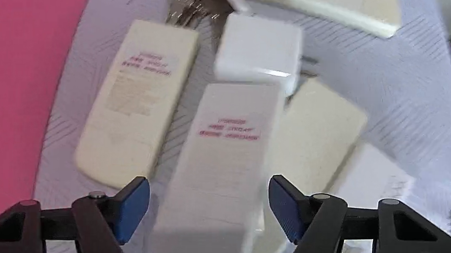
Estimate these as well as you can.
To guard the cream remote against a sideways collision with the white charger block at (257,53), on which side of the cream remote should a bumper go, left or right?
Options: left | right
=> right
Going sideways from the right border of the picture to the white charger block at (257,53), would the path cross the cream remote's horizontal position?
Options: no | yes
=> no
